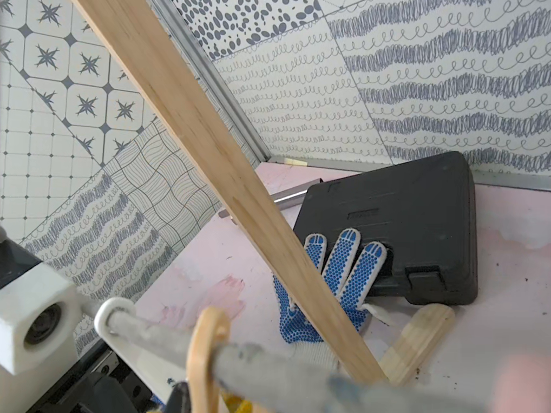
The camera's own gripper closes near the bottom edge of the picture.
Q: Looking at this frame, how far are the fingertips from the peach peg @ (x=209, y=381) (millimeters)? Leave out the unit.
A: 27
